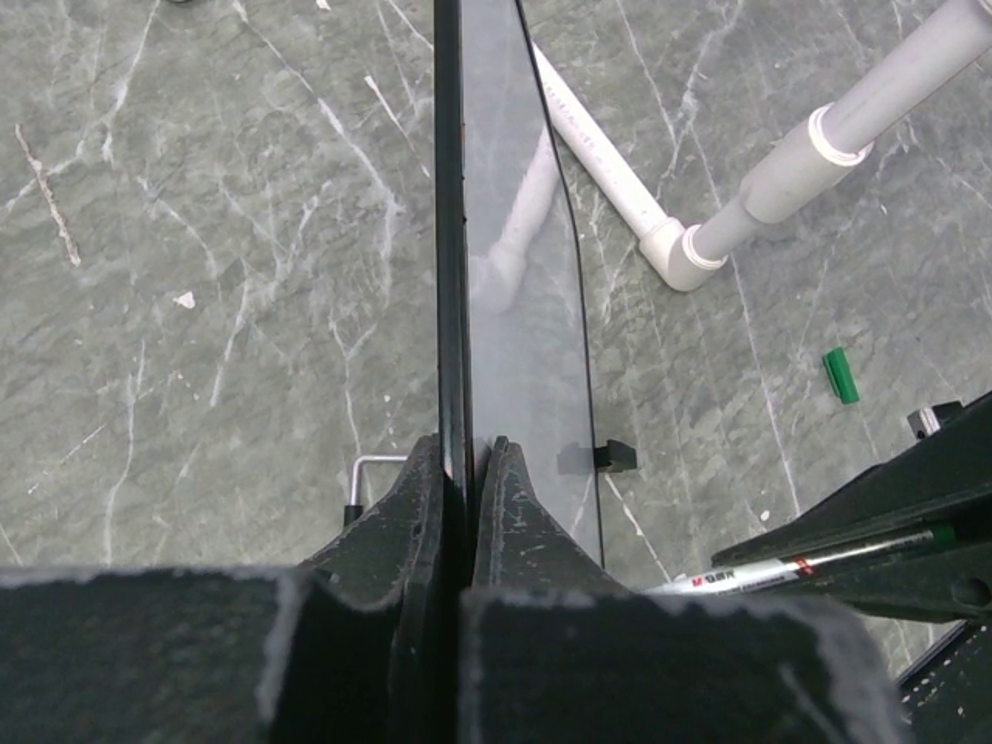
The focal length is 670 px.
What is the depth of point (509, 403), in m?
0.163
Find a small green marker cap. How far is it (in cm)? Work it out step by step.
Position in the image: (837, 365)
Edges: (831, 351), (849, 404)
Span in pixels = √((849 - 831)² + (404 - 351)²) = 56 px
Real span ≈ 4.1 cm
Depth = focal length · real span / span in pixels = 670 · 4.1 / 56 = 49.1 cm
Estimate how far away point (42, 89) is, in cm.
42.7
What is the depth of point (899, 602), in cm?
19.6
